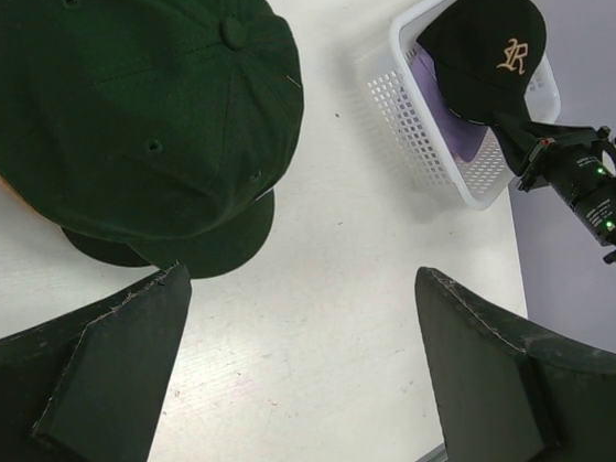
<question>How much farther into the scene does pixel <477, 449> lie than pixel <34, 419>?</question>
<answer>Around 2.3 cm</answer>
<question>Give me the range from the camera to pixel <308, 211>.</question>
<answer>Around 52.5 cm</answer>
<question>What is the depth value of pixel <387, 279>?</question>
<answer>Around 59.3 cm</answer>
<question>Kindly provide the distance between pixel <308, 57> and pixel <308, 211>.</question>
<answer>Around 19.6 cm</answer>
<question>How far from the camera would you say pixel <308, 57> is?</question>
<answer>Around 54.5 cm</answer>
